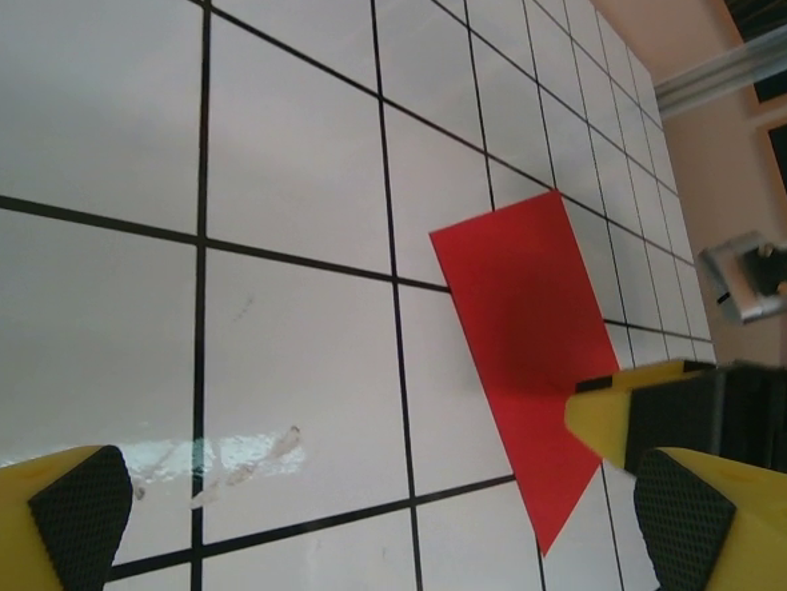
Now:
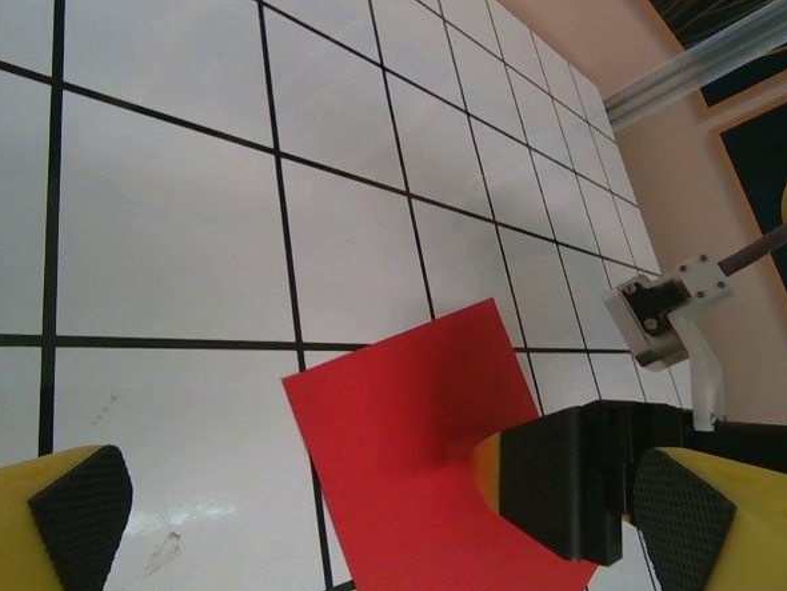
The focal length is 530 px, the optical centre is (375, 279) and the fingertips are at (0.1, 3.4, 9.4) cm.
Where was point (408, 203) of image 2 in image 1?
[485, 161]
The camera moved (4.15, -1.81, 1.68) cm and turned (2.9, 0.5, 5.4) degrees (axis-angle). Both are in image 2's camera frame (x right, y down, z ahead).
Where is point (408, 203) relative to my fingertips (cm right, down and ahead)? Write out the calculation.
Same point in image 1: (485, 161)
Lens distortion: small
Without the rotation = (485, 161) rotated by (-2.9, -0.5, -5.4) degrees = (469, 180)
Shift in x = 469 - 408 = 61 px
Pixels from centre = 469 - 375 = 94 px
Depth = (focal length * move right - pixels from centre * move ahead) / shift = (530 * 4.15 - 94 * 1.68) / 61 = (2199.5 - 157.92) / 61 = 2041.58 / 61 = 33.5 cm
Right of the camera = (x - centre x) * depth / focal length = (408 - 375) * 33.5 / 530 = 2.1 cm
Down from the camera = (y - centre y) * depth / focal length = (203 - 279) * 33.5 / 530 = -4.8 cm
From the fingertips = (right, down, depth) - fingertips = (2.1, -4.8, 33.5) - (0.1, 3.4, 9.4) = (2.0, -8.2, 24.1) cm
Between the fingers? no
